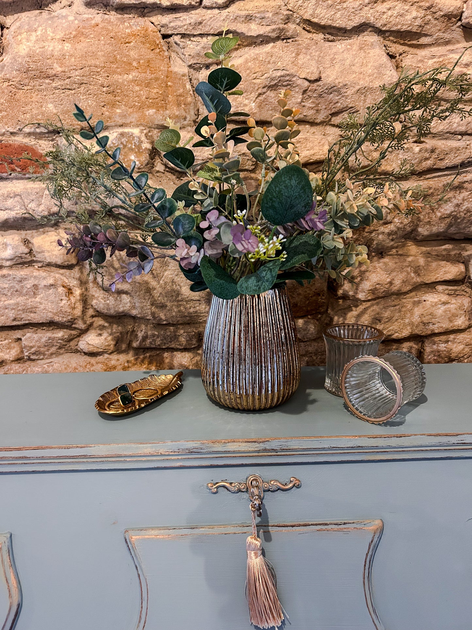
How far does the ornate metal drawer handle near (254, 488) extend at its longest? 3.8 inches
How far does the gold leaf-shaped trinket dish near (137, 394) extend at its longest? 4.5 inches
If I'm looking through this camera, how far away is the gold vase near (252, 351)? 21.6 inches
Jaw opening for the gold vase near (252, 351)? 4.2 inches
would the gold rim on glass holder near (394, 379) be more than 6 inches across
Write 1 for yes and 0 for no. 0
